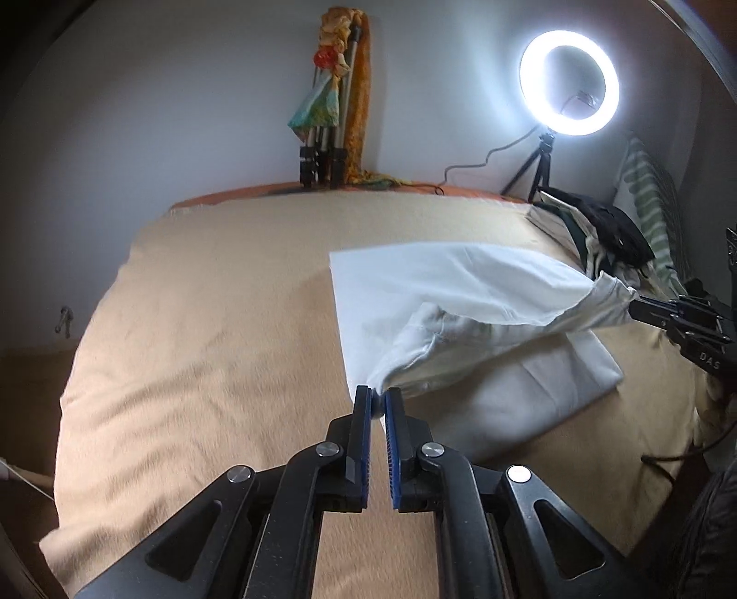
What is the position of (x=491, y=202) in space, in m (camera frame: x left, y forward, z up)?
(-0.249, 0.504, 0.231)

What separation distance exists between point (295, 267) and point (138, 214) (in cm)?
42.0

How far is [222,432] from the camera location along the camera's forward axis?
0.468ft

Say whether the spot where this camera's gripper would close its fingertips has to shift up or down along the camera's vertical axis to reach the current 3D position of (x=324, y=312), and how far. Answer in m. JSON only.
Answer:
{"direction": "up", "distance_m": 0.038}

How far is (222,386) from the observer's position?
16.5cm

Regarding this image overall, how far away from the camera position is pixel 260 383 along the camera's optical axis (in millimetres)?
172

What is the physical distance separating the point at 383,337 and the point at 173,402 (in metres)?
0.155

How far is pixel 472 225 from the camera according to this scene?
39.1 cm

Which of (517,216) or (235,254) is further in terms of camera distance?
(517,216)

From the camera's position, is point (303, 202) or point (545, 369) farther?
point (303, 202)

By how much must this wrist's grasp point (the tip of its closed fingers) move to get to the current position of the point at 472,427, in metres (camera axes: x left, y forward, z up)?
(-0.062, 0.022, -0.032)

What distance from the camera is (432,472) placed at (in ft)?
0.219

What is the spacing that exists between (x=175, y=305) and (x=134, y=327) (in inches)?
1.79

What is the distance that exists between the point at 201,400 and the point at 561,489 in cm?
24.9

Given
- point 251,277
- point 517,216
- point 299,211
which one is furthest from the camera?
point 517,216

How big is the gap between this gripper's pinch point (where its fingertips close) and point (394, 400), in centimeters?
3.0

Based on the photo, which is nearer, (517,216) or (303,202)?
(303,202)

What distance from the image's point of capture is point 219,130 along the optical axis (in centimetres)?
34.7

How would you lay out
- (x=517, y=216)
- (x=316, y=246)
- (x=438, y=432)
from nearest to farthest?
(x=438, y=432) → (x=316, y=246) → (x=517, y=216)

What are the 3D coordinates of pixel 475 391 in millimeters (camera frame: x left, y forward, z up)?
(-68, 169, -49)

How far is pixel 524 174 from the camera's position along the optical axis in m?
0.546

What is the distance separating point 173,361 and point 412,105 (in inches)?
21.07

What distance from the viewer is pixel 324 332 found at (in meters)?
0.210

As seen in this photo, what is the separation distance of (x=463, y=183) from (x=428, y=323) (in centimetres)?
53.2

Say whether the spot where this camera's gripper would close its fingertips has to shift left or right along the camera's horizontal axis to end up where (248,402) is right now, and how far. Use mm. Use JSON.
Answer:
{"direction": "left", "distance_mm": 76}

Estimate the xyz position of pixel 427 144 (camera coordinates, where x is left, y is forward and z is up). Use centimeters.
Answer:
(-11.4, 47.4, 33.7)

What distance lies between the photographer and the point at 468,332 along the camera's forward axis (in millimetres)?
142
